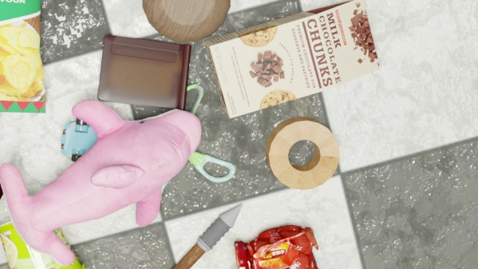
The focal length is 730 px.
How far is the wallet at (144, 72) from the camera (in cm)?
95.2
